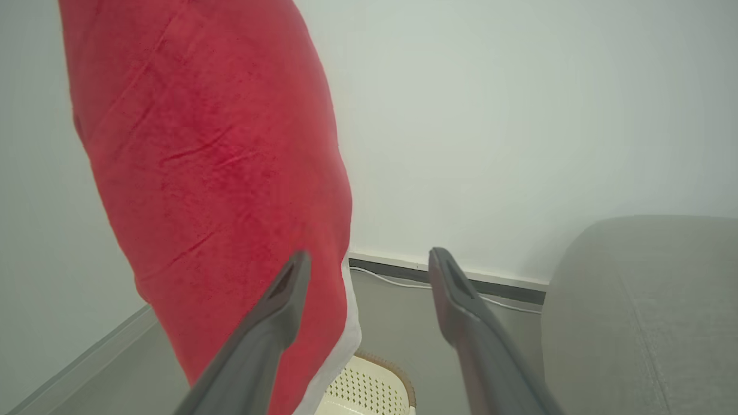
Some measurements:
- real distance the spot at (73, 277) to the spot at (538, 239): 107 cm
- the spot at (552, 69) depth (from camera): 54 cm
- the spot at (592, 289) depth: 38 cm
